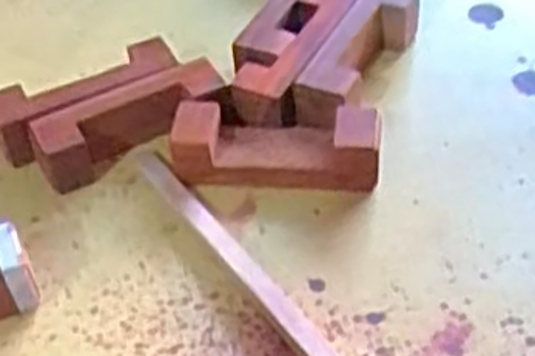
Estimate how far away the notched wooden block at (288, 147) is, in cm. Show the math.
Opposite edges: (169, 139), (380, 150)
Actual span: about 8.0 cm
Span in pixels = sqrt((380 - 169)^2 + (150 - 139)^2) = 211 px
Focal length: about 990 px
Depth = focal length * actual span / span in pixels = 990 * 8.0 / 211 = 37.5 cm
